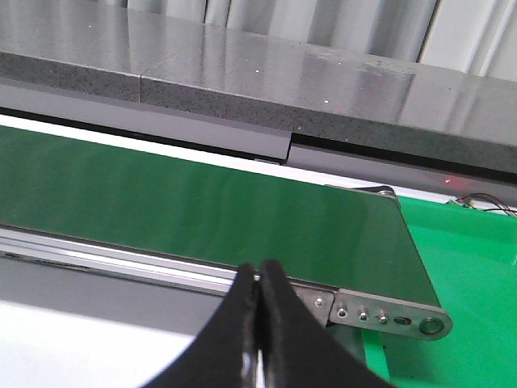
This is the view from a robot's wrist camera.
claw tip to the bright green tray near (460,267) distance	402 millimeters
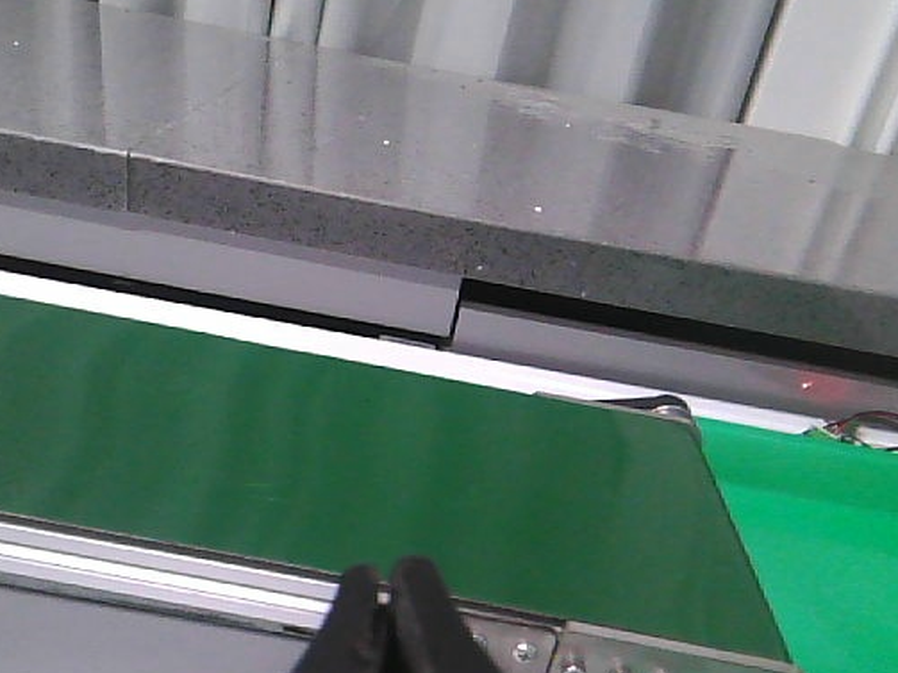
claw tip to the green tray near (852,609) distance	384 millimeters
